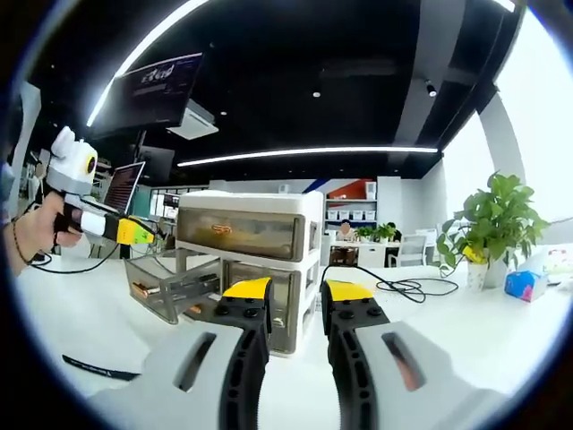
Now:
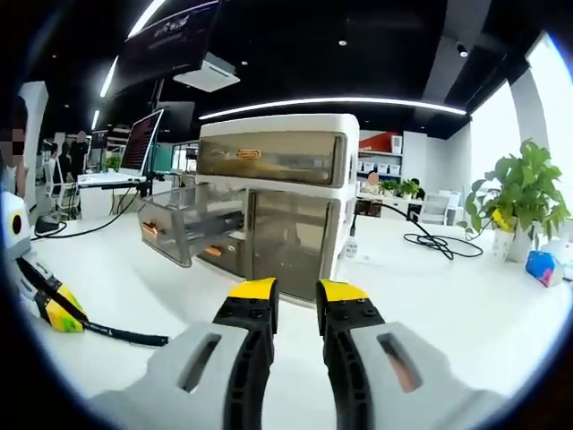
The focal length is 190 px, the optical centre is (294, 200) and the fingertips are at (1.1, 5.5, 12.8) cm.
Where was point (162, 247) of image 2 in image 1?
[151, 305]
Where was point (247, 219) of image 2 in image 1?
[222, 283]
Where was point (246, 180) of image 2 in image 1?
[220, 251]
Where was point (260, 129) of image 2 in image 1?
[232, 208]
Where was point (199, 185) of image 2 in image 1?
[179, 250]
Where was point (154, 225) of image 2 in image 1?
[144, 287]
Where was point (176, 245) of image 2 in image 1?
[164, 304]
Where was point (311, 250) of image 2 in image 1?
[280, 307]
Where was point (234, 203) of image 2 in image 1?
[210, 267]
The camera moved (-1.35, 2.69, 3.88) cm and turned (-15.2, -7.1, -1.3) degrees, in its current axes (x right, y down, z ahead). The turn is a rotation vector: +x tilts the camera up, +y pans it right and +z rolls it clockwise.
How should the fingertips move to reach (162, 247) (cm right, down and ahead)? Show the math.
Match in image 1: (151, 305)
Lens distortion: too large to triangulate
Estimated depth: about 15.3 cm
Right of the camera: about -13.3 cm
Down from the camera: about 4.8 cm
Offset = (right, down, depth) - fingertips = (-13.3, 4.8, 15.3) - (1.1, 5.5, 12.8) = (-14.4, -0.7, 2.5) cm
If I closed now, would that point be between the fingertips? no
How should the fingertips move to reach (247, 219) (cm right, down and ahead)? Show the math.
Match in image 1: (222, 283)
Lens distortion: too large to triangulate
Estimated depth: about 23.3 cm
Right of the camera = (x - centre x) * depth / focal length = (247 - 294) * 23.3 / 190 = -5.8 cm
Down from the camera = (y - centre y) * depth / focal length = (219 - 200) * 23.3 / 190 = 2.3 cm
Offset = (right, down, depth) - fingertips = (-5.8, 2.3, 23.3) - (1.1, 5.5, 12.8) = (-6.9, -3.2, 10.5) cm
If I closed now, would that point be between the fingertips? no
